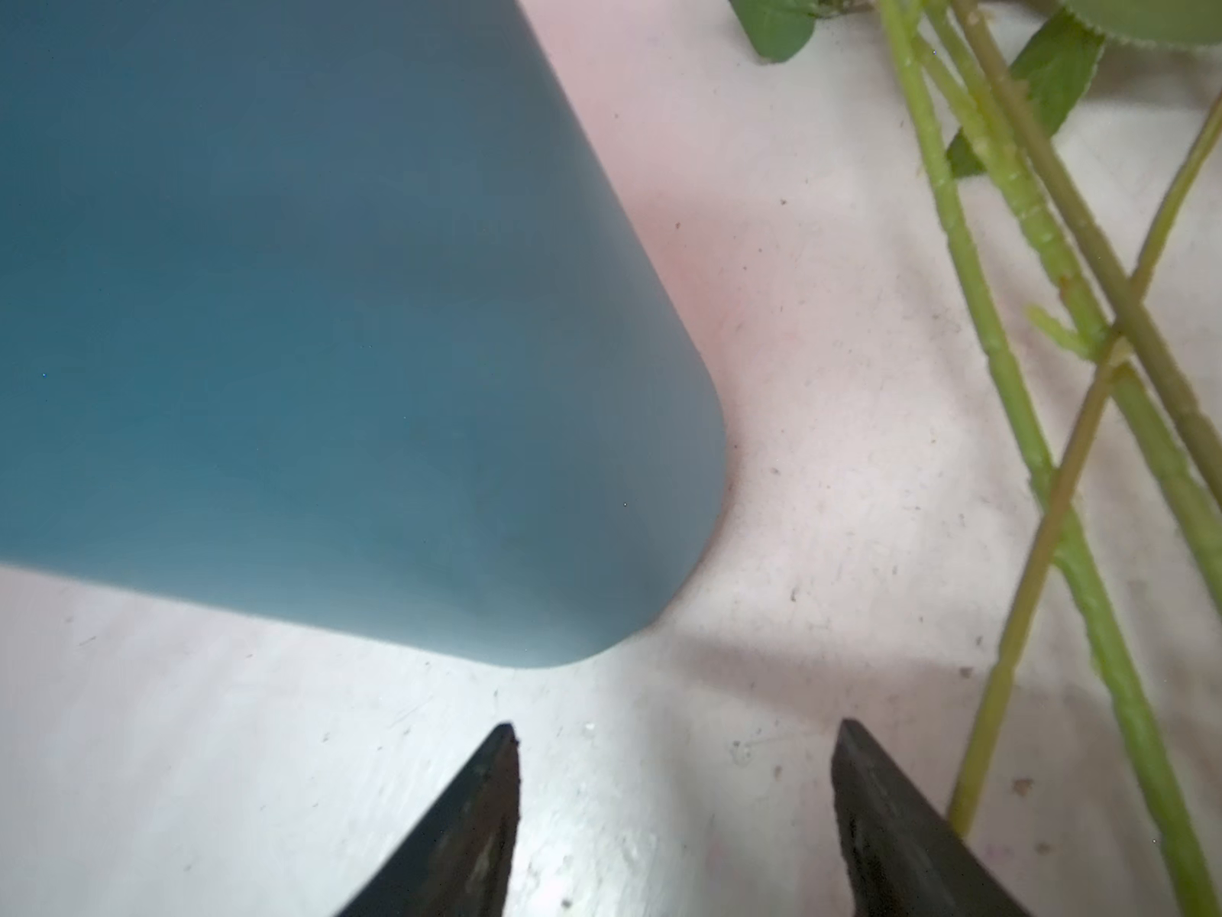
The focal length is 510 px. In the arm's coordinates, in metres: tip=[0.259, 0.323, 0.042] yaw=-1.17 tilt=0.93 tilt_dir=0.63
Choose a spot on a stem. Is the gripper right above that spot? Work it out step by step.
Stem: pixel (1075, 562)
Going straight down, the gripper lands at: (712, 743)
Gap right in the image ≈ 0.082 m
Gap up in the image ≈ 0.035 m
Image right, in the arm's axes = (cos(yaw), sin(yaw)) = (cos(-1.17), sin(-1.17)) = (0.390, -0.921)
Image up, in the arm's axes = (-sin(yaw), cos(yaw)) = (0.921, 0.390)
Move = gap right · image right + gap up · image up = 0.082 · (0.390, -0.921) + 0.035 · (0.921, 0.390) = (0.064, -0.062) m
Target = tip + move = (0.259, 0.323) + (0.064, -0.062) = (0.323, 0.261) m
Length of the move = √(0.064² + (-0.062)²) = 0.089 m
Lined up (within 0.02 m)? 0.089 ≥ 0.02, so no
